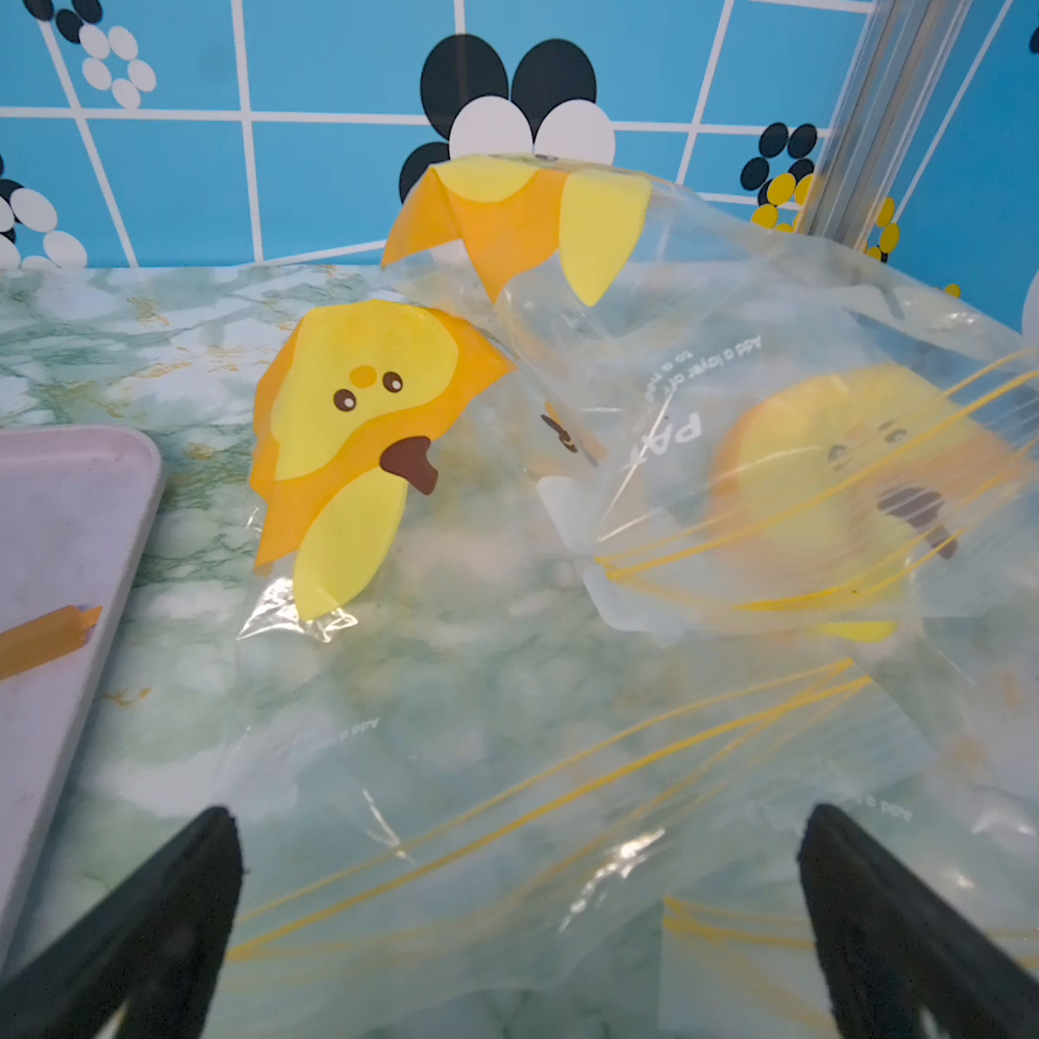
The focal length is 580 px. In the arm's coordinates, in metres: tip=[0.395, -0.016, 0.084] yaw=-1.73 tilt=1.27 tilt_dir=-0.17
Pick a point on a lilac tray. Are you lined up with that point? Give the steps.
Lilac tray: at (1, 525)
Where the gripper would land, going straight down: (489, 946)
Offset right in the image ≈ -0.185 m
Offset up in the image ≈ 0.114 m
Image right, in the arm's axes = (cos(yaw), sin(yaw)) = (cos(-1.73), sin(-1.73)) = (-0.159, -0.987)
Image up, in the arm's axes = (-sin(yaw), cos(yaw)) = (0.987, -0.159)
Move = offset right × image right + offset up × image up = -0.185 × (-0.159, -0.987) + 0.114 × (0.987, -0.159) = (0.142, 0.164) m
New position = tip + move = (0.395, -0.016) + (0.142, 0.164) = (0.537, 0.148) m
Length of the move = √(0.142² + 0.164²) = 0.217 m
Lined up (within 0.02 m)? 0.217 ≥ 0.02, so no
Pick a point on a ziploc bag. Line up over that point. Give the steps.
Ziploc bag: at (498, 766)
Where the gripper would land, going straight down: (489, 946)
Offset right in the image ≈ 0.001 m
Offset up in the image ≈ 0.042 m
Image right, in the arm's axes = (cos(yaw), sin(yaw)) = (cos(-1.73), sin(-1.73)) = (-0.159, -0.987)
Image up, in the arm's axes = (-sin(yaw), cos(yaw)) = (0.987, -0.159)
Move = offset right × image right + offset up × image up = 0.001 × (-0.159, -0.987) + 0.042 × (0.987, -0.159) = (0.041, -0.008) m
New position = tip + move = (0.395, -0.016) + (0.041, -0.008) = (0.436, -0.024) m
Length of the move = √(0.041² + (-0.008)²) = 0.042 m
Lined up before the move (within 0.02 m)? 0.042 ≥ 0.02, so no
